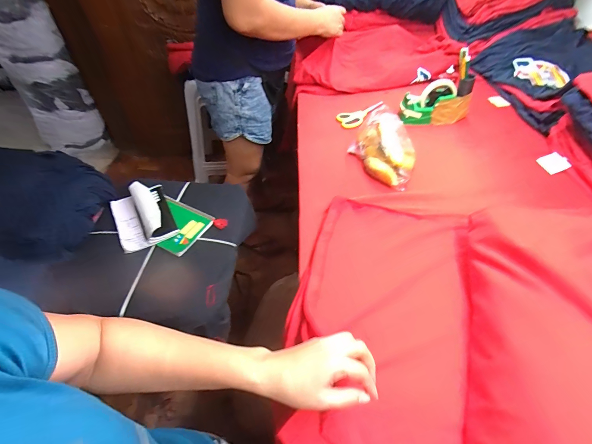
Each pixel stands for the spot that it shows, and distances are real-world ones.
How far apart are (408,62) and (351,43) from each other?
1.039 ft

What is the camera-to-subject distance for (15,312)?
0.775 feet

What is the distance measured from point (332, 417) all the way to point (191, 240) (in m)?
0.577

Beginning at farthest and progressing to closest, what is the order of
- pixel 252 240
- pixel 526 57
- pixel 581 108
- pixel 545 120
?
1. pixel 252 240
2. pixel 526 57
3. pixel 545 120
4. pixel 581 108

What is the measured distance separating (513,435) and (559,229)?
279 millimetres

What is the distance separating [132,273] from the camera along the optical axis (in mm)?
752

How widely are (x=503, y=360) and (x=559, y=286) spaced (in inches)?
4.56

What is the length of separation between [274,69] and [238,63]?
13.8 cm

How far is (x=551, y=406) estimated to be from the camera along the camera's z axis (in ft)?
0.997

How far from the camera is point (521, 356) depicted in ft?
1.159

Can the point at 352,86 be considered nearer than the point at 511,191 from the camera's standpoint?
No

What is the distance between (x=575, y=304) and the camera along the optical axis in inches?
14.05

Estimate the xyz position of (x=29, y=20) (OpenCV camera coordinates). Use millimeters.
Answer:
(-1318, -993, 1487)

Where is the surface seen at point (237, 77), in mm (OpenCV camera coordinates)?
(-185, -455, 950)

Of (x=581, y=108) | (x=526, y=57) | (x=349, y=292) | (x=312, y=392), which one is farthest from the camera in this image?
(x=526, y=57)

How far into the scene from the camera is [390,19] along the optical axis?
134.6 cm

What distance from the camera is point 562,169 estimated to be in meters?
0.721

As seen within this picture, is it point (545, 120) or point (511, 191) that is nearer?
point (511, 191)

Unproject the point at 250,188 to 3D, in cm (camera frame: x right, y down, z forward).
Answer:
(-30.0, -22.3, 199.1)

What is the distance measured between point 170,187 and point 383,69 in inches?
32.75

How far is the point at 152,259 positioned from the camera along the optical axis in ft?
2.576

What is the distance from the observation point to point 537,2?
109.4 centimetres
